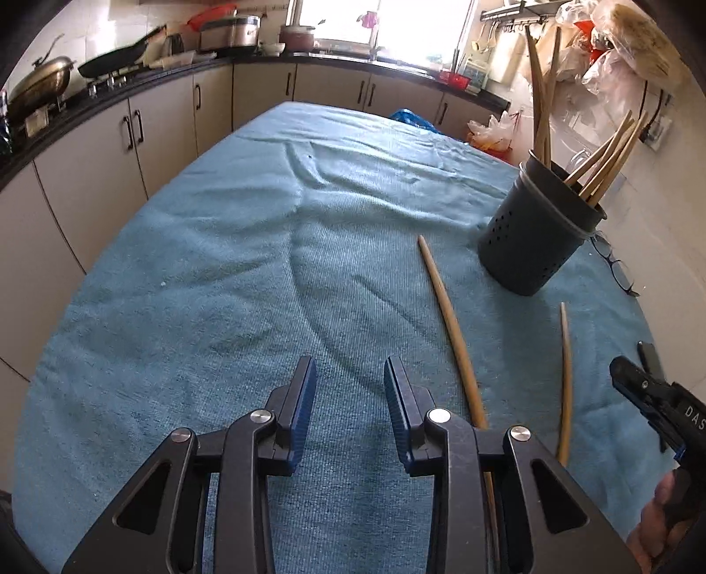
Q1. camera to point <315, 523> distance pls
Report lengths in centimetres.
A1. Around 8.4 cm.

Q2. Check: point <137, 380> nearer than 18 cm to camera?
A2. yes

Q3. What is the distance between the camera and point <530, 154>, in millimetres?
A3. It's about 147 mm away.

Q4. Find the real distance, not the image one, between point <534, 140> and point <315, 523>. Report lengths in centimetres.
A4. approx 27.3 cm

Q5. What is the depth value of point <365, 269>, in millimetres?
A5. Approximately 179 mm.

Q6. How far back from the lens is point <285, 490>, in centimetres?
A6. I'd estimate 9.1 cm.

